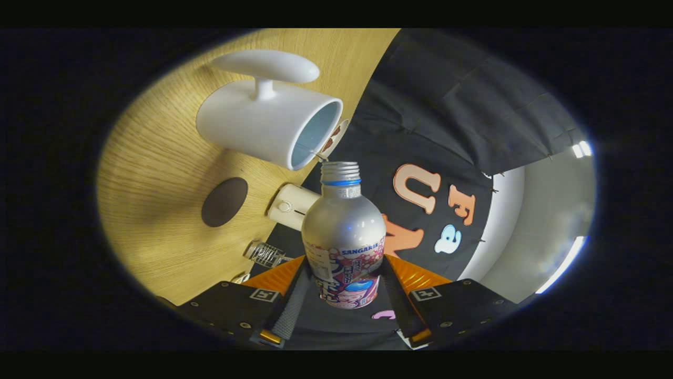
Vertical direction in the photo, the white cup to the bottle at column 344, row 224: down.
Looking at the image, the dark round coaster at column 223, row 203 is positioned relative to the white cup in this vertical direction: down.
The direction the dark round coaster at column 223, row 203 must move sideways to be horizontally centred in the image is right.
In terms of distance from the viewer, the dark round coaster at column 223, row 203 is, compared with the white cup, farther.
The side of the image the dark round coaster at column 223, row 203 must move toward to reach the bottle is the right.
